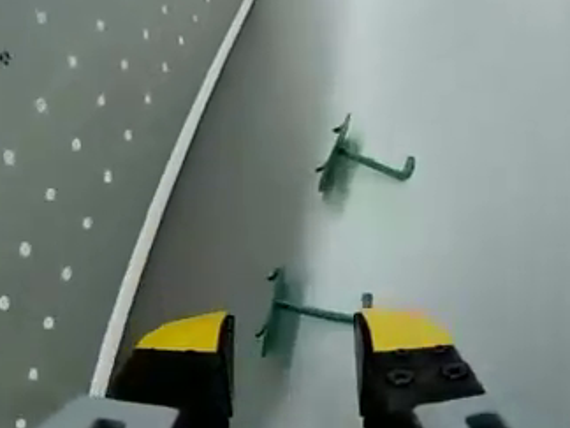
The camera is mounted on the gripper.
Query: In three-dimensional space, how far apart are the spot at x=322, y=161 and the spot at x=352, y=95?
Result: 5.1 cm.
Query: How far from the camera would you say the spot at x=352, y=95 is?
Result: 21.8 cm.
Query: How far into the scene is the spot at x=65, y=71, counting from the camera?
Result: 12.9 cm.
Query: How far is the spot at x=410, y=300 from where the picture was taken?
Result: 15.5 cm.
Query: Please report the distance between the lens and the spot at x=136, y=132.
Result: 18.3 cm.
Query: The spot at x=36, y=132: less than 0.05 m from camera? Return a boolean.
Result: False
